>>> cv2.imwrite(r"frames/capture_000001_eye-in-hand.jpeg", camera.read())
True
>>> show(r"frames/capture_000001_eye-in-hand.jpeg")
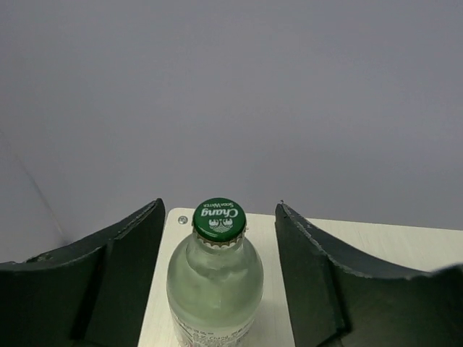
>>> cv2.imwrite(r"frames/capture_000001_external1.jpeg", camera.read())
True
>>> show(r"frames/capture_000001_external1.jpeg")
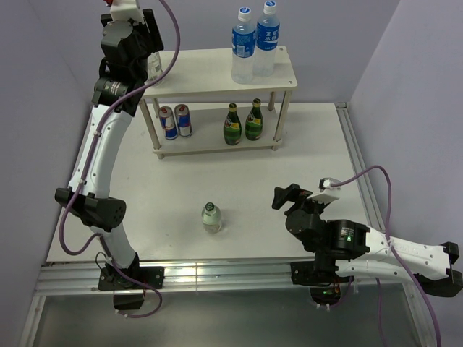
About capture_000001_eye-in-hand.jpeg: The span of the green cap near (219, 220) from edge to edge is 1.0 inches.
